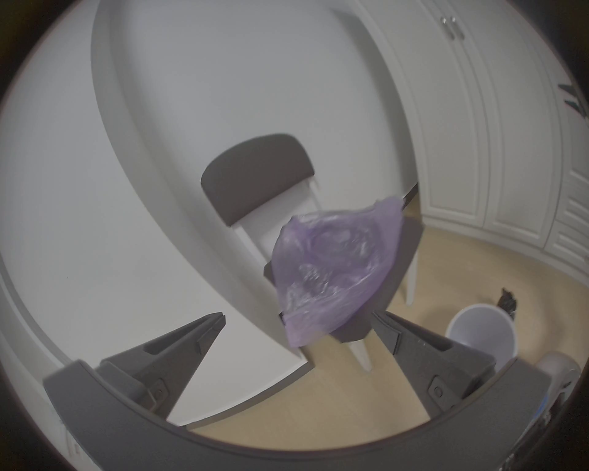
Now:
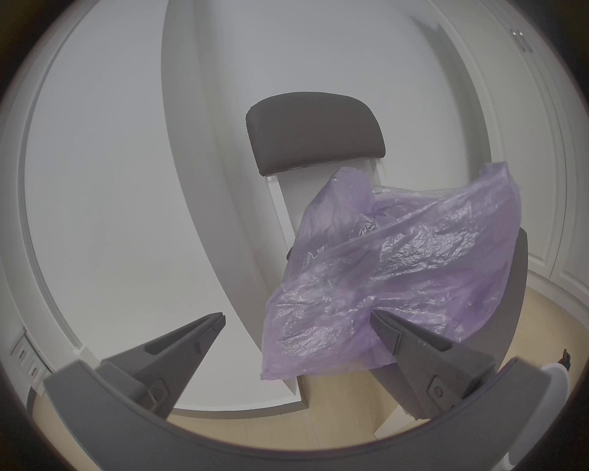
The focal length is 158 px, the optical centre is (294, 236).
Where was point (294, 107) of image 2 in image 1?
[237, 166]
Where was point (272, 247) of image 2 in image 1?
[249, 268]
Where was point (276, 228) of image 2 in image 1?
[247, 254]
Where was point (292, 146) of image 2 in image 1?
[245, 201]
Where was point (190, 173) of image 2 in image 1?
[195, 260]
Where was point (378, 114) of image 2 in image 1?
[305, 137]
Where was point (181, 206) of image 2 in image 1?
[205, 285]
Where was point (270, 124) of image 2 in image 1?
[224, 189]
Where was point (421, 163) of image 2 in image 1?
[349, 165]
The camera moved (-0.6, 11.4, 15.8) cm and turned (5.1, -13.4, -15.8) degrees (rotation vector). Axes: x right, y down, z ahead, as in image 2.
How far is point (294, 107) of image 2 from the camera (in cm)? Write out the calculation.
In image 1: (237, 166)
Lens distortion: too large to triangulate
Depth ≈ 30.9 cm
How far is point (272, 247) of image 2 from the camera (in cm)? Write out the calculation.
In image 1: (249, 268)
Lens distortion: small
With the camera's turn undone = (249, 268) rotated by (-5.1, 13.4, 15.8) degrees = (278, 273)
Disparity in y = 273 − 247 = 26 px
Pixels from centre = 273 − 236 = 37 px
Depth = (focal length × move down − pixels from centre × move ahead) ÷ disparity = (158 × 11.4 − 37 × 15.8) ÷ 26 = (1801.2 − 584.6) ÷ 26 = 1216.6 ÷ 26 = 46.8 cm
